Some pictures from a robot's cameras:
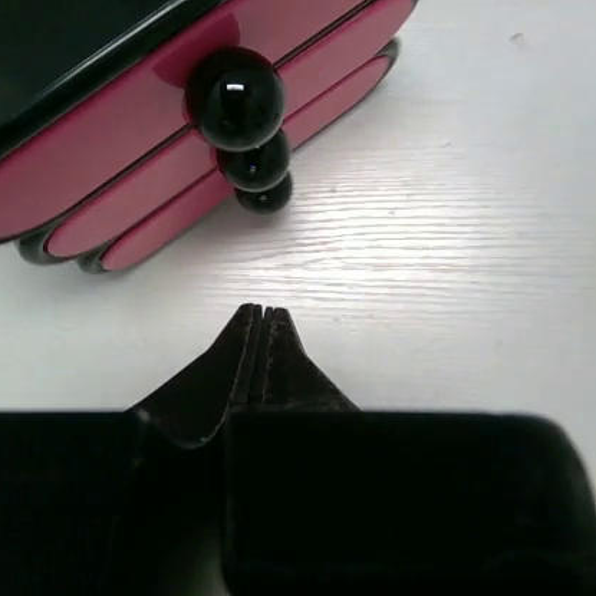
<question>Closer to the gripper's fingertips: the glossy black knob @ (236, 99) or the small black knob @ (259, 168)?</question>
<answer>the glossy black knob</answer>
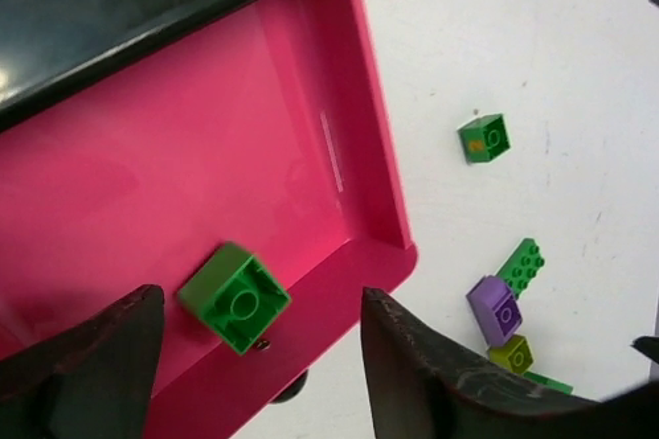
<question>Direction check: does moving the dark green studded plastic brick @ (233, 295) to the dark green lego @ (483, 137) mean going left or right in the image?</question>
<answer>right</answer>
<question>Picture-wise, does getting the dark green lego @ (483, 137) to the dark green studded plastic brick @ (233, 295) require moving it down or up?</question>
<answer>down</answer>
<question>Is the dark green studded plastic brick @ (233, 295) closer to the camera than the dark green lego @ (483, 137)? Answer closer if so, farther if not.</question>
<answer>closer</answer>
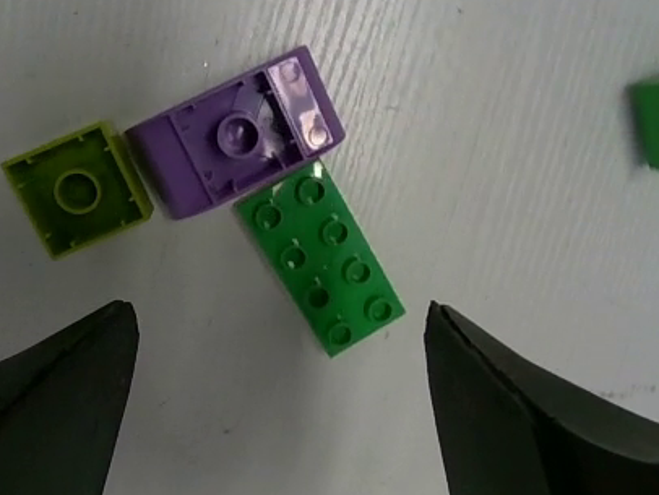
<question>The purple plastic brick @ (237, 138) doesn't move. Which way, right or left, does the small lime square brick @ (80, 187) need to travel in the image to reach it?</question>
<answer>right</answer>
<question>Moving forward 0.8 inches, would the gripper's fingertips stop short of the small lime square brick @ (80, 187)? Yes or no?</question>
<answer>yes</answer>
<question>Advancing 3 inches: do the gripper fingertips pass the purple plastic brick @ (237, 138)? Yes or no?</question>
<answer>yes</answer>
